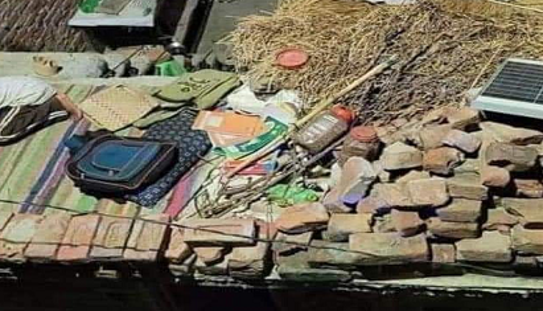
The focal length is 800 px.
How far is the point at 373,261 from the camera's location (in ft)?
15.8

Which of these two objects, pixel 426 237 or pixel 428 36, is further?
pixel 428 36

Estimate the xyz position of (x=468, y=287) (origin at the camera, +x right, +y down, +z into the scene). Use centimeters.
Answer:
(118, 79, 487)

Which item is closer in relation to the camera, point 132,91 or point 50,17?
point 132,91

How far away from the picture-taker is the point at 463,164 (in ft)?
16.3

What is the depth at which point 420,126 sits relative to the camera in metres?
5.39

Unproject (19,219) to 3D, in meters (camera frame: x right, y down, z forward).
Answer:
(-1.71, 0.43, 5.44)

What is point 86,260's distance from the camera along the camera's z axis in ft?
16.7

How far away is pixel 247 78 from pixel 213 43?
3.93 meters

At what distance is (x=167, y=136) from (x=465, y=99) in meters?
2.24

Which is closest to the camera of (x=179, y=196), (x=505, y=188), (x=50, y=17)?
(x=505, y=188)

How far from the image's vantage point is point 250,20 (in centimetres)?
765

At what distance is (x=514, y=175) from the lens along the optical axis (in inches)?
190

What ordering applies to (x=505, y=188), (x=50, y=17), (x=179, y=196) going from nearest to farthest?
(x=505, y=188) < (x=179, y=196) < (x=50, y=17)

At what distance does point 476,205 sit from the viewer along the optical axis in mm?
4719

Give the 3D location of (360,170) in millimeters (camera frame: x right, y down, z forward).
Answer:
(565, 92, 5150)

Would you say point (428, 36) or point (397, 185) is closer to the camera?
point (397, 185)

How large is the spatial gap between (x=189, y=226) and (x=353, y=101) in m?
1.68

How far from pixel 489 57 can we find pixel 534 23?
82cm

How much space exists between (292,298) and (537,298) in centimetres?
161

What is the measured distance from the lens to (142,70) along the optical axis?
7.96 metres

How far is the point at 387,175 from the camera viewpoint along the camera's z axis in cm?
511

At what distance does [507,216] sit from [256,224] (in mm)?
1538
